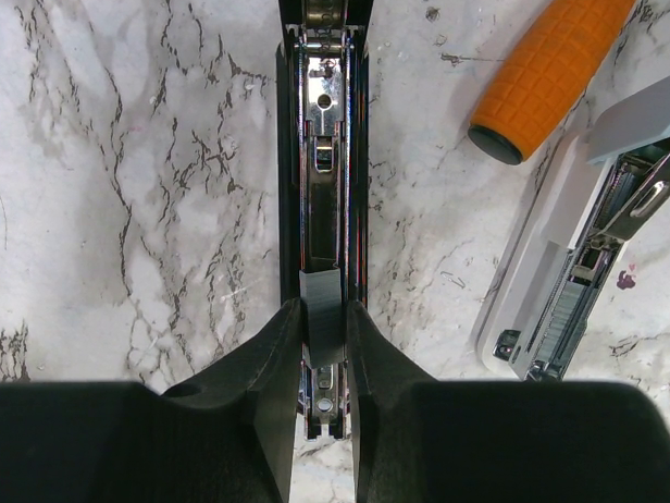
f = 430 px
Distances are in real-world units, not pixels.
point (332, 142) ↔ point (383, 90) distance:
4 centimeters
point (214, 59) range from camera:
15 centimeters
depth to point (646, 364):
19 centimeters
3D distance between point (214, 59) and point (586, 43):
12 centimeters
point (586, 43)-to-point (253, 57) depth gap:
2 centimeters
